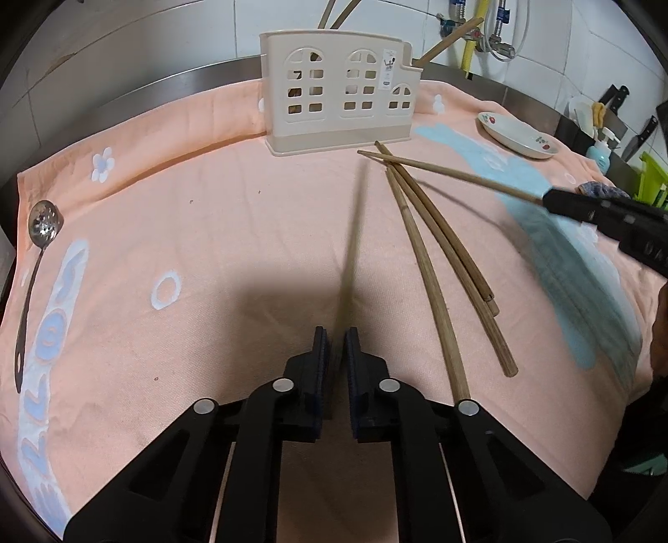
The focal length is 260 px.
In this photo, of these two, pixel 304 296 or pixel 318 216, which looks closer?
pixel 304 296

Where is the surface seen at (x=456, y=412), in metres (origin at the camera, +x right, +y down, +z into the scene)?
(0.036, 0.043, 0.063)

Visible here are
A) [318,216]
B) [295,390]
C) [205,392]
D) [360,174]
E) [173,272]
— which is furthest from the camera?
[360,174]

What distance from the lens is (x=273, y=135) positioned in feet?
0.812

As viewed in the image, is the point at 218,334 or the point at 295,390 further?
the point at 218,334

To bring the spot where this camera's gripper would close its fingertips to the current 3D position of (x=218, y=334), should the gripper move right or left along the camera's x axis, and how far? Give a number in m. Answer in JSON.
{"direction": "left", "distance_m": 0.064}

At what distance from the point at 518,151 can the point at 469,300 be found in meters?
0.389

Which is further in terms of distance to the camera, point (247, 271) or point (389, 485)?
point (247, 271)

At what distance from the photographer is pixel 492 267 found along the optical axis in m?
0.166

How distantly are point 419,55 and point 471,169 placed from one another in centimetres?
27.8

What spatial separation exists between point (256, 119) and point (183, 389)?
312 millimetres

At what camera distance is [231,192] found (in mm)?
212

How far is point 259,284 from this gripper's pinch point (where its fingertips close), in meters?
0.056

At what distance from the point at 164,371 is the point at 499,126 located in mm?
655

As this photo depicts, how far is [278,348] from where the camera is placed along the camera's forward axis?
12.4 centimetres

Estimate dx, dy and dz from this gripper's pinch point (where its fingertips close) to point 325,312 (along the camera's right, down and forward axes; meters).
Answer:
(-0.006, -0.012, 0.008)

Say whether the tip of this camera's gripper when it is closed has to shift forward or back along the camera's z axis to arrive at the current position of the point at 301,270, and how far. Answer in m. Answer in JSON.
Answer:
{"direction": "forward", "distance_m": 0.026}

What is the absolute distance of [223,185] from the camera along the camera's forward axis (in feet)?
0.720

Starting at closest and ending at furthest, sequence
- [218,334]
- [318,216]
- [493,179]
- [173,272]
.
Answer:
[218,334] → [173,272] → [318,216] → [493,179]

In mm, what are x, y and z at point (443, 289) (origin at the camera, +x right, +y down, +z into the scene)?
(67, 12, 152)

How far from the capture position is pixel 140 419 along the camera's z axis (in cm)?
8.7

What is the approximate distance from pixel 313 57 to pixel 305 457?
30.4 cm

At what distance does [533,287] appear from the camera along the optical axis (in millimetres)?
156

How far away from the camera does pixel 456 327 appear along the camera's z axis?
134mm

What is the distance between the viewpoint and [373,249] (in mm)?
171

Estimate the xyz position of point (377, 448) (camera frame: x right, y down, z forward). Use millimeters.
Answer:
(18, 79, 93)

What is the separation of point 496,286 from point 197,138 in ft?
1.132
